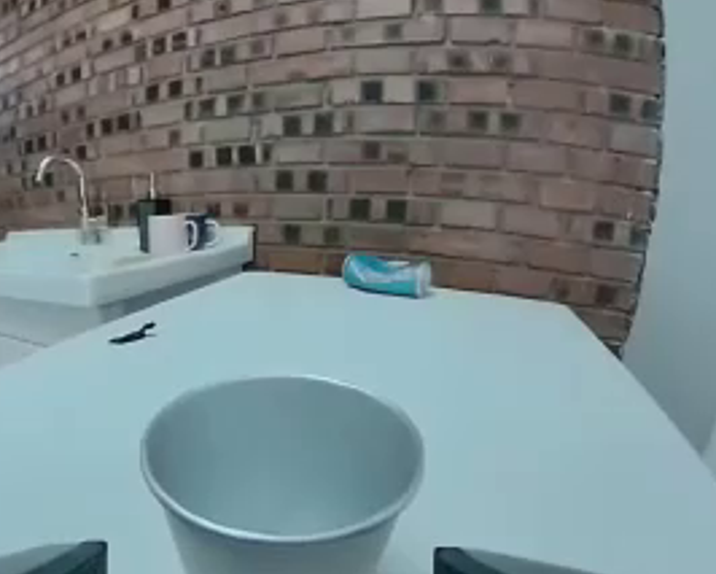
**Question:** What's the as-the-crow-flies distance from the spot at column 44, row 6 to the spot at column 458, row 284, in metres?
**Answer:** 1.490 m

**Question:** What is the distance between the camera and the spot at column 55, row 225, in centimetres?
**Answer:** 110.3 cm

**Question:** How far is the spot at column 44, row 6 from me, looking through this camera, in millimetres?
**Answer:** 964 mm

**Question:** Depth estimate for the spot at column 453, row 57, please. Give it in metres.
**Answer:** 0.781 m

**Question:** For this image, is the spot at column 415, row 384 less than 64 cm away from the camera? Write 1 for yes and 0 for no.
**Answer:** 1

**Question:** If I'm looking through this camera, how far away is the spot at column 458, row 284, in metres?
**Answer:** 0.862 m

